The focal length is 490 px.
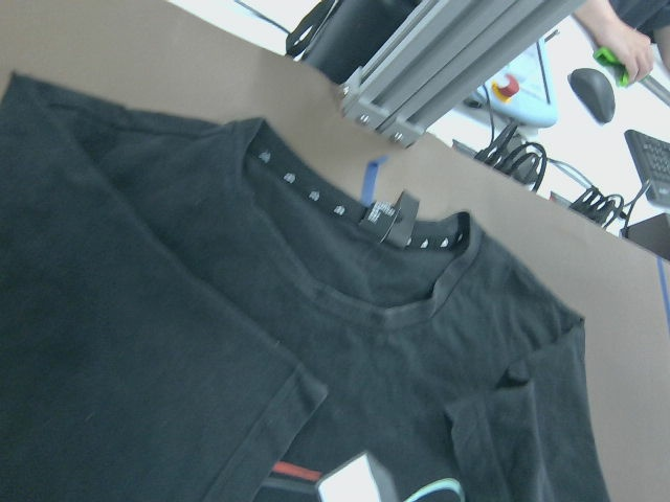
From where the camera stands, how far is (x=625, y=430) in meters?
0.422

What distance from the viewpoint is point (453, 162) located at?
0.423m

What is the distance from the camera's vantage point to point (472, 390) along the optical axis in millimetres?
345

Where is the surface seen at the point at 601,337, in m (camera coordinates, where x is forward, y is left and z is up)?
(0.449, -0.245, -0.077)

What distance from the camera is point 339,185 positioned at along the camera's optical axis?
1.144 ft

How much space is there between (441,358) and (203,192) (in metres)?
0.194

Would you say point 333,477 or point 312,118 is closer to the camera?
point 333,477

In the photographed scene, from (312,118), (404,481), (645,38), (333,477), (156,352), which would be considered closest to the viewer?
(156,352)

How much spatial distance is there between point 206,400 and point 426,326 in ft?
0.521

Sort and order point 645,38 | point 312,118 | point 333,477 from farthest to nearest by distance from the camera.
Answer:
point 645,38 → point 312,118 → point 333,477

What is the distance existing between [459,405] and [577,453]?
14.1 centimetres

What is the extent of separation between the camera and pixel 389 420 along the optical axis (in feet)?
0.990

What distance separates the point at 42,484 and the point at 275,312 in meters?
0.136

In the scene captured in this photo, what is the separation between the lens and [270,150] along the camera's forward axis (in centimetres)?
32.2

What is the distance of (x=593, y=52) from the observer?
92.0 centimetres

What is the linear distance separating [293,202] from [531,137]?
498 mm

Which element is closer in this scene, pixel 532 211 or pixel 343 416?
pixel 343 416

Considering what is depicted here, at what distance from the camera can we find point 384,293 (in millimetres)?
334

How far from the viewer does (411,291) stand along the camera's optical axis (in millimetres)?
346

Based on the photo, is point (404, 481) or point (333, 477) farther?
point (404, 481)

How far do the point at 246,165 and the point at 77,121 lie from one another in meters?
0.096

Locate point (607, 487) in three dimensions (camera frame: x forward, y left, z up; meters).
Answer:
(0.385, -0.217, -0.186)

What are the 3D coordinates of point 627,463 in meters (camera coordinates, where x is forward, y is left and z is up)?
(0.408, -0.246, -0.177)
